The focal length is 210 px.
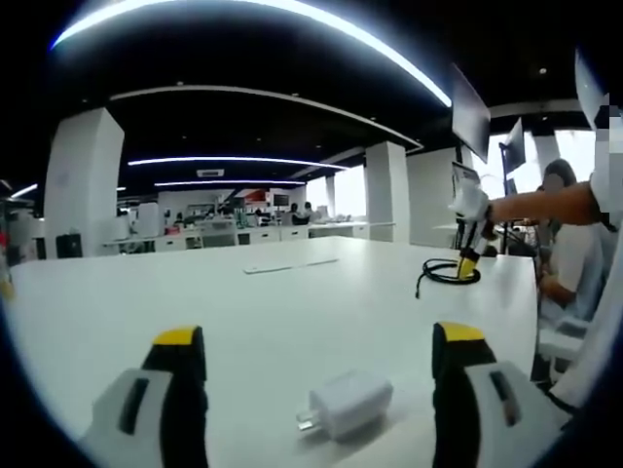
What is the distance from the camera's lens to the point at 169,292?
0.35m

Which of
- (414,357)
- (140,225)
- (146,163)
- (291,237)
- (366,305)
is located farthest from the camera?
(146,163)

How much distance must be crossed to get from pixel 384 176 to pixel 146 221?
15.097 ft

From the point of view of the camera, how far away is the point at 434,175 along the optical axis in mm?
4431

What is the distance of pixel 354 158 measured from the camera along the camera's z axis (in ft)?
18.65

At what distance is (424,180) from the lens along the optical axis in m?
4.69

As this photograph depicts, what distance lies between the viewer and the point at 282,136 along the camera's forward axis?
162.53 inches

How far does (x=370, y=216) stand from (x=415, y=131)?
2.35 meters

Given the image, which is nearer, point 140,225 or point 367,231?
point 140,225

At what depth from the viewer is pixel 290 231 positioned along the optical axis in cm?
280.3

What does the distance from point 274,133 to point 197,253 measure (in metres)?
3.75

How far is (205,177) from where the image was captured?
5432mm

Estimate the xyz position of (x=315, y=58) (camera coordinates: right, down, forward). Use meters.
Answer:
(-0.004, -2.136, 1.859)

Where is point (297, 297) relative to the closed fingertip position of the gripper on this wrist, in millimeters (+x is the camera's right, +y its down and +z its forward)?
(-32, 68, 239)

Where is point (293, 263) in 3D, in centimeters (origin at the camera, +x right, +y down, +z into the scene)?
(-7.2, 9.7, 64.3)

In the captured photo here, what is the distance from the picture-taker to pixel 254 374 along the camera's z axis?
0.15 metres

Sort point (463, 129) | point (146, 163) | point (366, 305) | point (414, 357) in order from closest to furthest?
point (414, 357)
point (366, 305)
point (463, 129)
point (146, 163)

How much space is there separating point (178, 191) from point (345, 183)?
5.32 metres

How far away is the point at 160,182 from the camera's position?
4713mm

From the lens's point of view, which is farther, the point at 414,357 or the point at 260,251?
the point at 260,251

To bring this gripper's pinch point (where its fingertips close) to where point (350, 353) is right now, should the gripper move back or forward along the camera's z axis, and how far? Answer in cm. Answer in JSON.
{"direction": "forward", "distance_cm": 6.6}

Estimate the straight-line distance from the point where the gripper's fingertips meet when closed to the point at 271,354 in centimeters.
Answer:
11.5

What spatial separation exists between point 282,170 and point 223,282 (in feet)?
19.79

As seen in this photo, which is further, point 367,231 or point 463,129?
point 367,231

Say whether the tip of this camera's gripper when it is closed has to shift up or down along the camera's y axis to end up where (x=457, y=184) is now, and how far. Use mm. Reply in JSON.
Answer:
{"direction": "up", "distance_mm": 271}

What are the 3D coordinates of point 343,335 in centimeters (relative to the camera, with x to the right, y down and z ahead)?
(3.3, 12.6, 22.8)

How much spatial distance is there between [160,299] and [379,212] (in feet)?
15.55
